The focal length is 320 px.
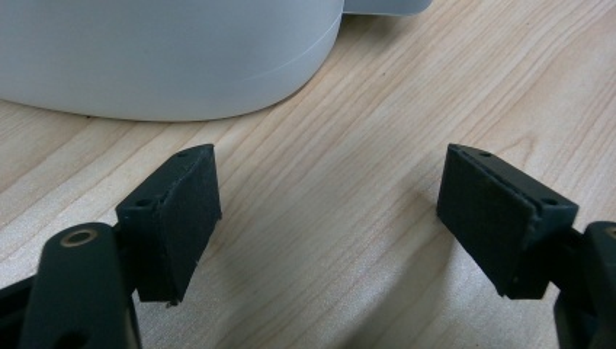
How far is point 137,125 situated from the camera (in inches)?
4.50

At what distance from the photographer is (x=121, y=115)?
0.109m

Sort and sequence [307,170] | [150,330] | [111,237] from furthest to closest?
[307,170] > [150,330] > [111,237]

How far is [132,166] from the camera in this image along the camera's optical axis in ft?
0.352

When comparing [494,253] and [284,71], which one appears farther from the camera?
[284,71]

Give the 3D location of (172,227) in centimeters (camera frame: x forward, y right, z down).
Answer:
(6.8, -2.9, 1.2)

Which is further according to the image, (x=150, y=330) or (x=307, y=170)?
(x=307, y=170)

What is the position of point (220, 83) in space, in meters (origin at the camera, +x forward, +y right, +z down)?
(0.096, -0.027, -0.028)

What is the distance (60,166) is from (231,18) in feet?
0.263

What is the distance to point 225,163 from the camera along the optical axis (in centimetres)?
10.8

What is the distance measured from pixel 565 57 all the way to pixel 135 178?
177 mm

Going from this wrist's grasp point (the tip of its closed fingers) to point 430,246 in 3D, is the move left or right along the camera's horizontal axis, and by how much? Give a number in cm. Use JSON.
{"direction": "right", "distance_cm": 2.8}

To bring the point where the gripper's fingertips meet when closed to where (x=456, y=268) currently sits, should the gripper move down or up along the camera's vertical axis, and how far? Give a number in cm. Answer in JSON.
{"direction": "down", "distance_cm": 2.2}

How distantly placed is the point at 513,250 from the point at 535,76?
0.102m

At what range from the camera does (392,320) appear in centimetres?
8.8

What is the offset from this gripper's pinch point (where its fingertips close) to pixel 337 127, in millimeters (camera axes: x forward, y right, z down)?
(3, 1, -24)

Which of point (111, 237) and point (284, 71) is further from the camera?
point (284, 71)

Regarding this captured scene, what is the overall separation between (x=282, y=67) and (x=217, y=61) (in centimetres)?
2.1

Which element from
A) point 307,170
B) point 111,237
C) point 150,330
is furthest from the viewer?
point 307,170

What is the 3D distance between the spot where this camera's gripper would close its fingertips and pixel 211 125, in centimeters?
5.2

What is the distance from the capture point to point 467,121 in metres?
0.118

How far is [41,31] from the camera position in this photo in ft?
0.264

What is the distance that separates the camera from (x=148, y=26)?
78 millimetres

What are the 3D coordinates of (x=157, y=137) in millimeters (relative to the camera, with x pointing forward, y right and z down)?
(112, -53, -13)

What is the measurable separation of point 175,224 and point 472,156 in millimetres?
72

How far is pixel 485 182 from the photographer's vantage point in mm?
68

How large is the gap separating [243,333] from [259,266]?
0.018m
